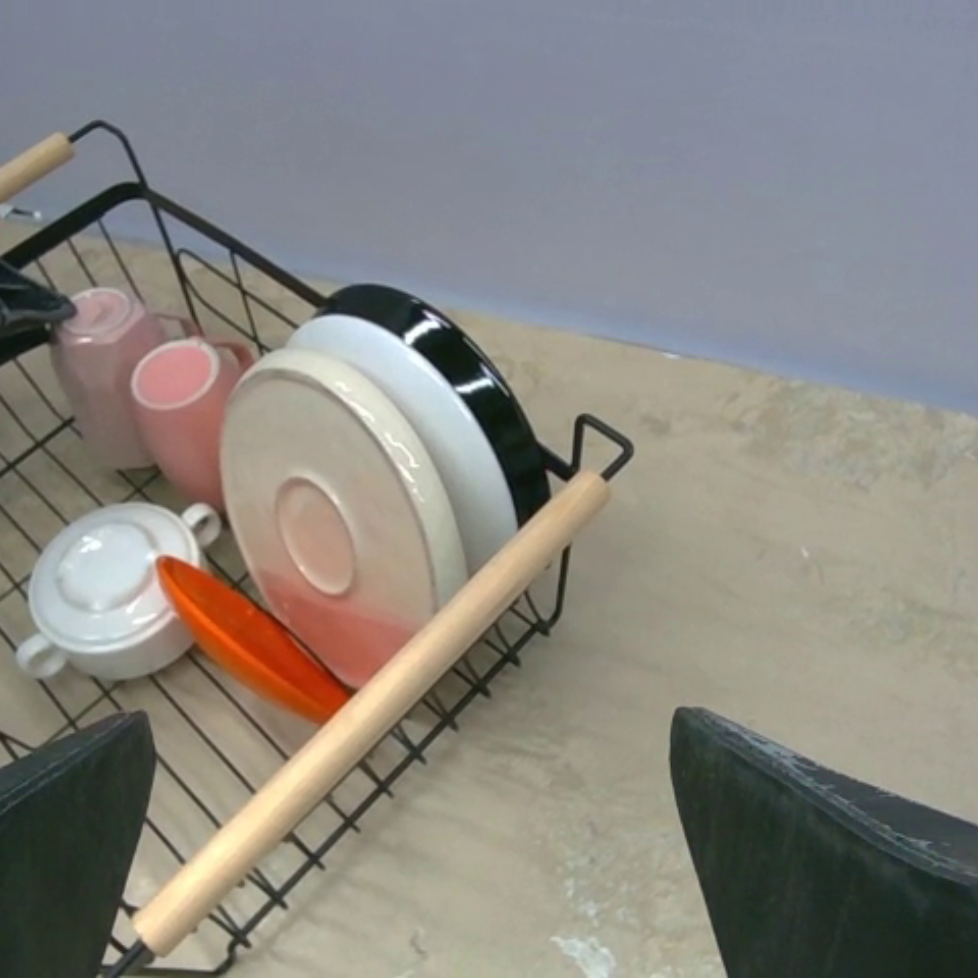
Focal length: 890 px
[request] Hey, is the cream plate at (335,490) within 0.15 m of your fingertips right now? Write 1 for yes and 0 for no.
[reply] 0
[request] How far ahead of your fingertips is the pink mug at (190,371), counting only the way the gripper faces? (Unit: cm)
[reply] 38.0 cm.
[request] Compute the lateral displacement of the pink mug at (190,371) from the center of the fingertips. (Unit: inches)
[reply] 5.3 in left.
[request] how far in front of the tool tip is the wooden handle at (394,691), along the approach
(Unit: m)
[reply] 0.122 m.
